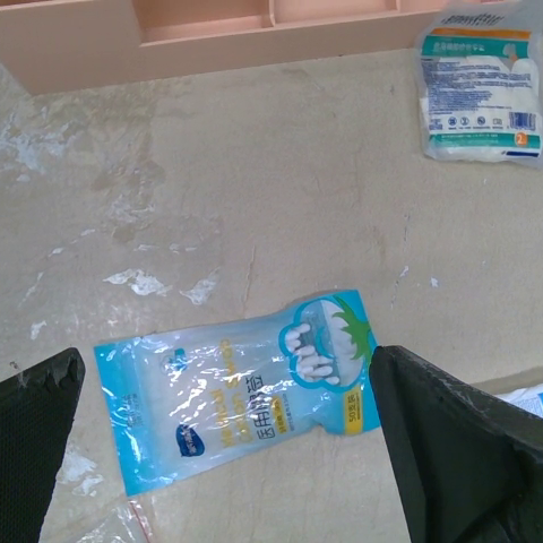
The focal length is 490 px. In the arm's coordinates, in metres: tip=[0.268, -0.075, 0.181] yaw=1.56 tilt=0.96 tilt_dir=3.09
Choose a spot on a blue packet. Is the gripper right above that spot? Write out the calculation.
Blue packet: pixel (220, 389)
Spot straight below the gripper: (230, 347)
Offset right in the picture ≈ -0.006 m
Offset up in the picture ≈ -0.026 m
Picture right, in the arm's axes = (cos(yaw), sin(yaw)) = (cos(1.56), sin(1.56)) = (0.011, 1.000)
Picture up, in the arm's axes = (-sin(yaw), cos(yaw)) = (-1.000, 0.011)
Move = offset right · picture right + offset up · picture up = -0.006 · (0.011, 1.000) + (-0.026) · (-1.000, 0.011) = (0.026, -0.006) m
New position = tip + move = (0.268, -0.075) + (0.026, -0.006) = (0.294, -0.081) m
Length of the move = √(0.026² + (-0.006)²) = 0.027 m
Lined up (within 0.02 m)? 0.027 ≥ 0.02, so no
